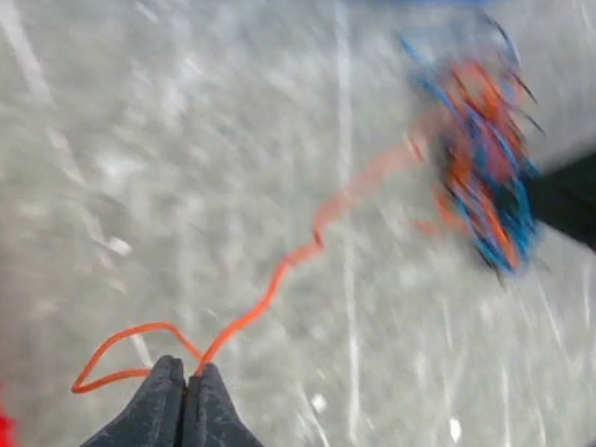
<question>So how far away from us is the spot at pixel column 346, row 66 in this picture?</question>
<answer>43.7 centimeters.</answer>
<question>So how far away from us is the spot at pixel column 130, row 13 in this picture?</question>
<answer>36.2 centimeters.</answer>
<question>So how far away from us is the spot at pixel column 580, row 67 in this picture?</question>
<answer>56.8 centimeters.</answer>
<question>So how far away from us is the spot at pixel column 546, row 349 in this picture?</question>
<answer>50.4 centimeters.</answer>
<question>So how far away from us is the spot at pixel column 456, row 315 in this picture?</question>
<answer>46.0 centimeters.</answer>
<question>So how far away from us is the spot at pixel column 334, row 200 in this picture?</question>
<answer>41.9 centimeters.</answer>
